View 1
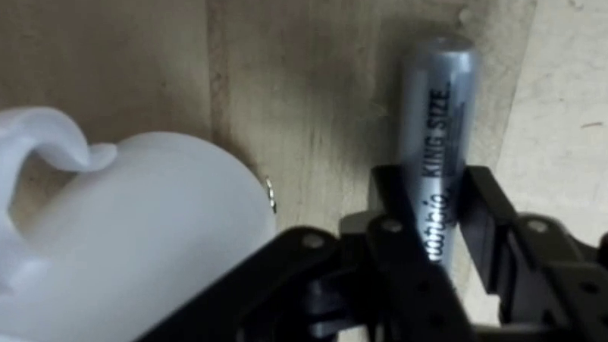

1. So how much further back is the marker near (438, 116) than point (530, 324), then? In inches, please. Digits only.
1.6
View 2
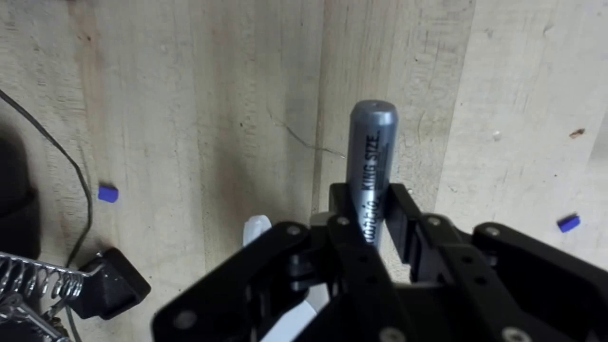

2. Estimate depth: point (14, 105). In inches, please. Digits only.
11.2
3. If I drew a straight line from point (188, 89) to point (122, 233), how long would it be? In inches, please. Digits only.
5.9
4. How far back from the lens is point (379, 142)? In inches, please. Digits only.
5.9
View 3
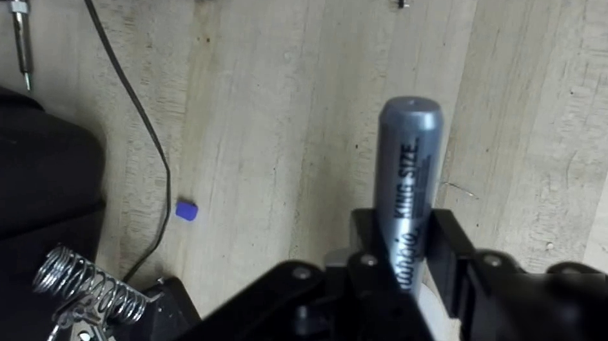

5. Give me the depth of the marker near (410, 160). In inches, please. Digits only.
5.9
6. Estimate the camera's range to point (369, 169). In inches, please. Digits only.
12.3
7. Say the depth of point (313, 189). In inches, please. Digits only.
12.8
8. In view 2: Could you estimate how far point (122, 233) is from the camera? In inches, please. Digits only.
12.3
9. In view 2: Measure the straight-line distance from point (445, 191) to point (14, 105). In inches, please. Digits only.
13.7
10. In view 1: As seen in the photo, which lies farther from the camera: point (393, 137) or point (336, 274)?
point (393, 137)
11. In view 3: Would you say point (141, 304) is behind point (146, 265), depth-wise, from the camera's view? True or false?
False
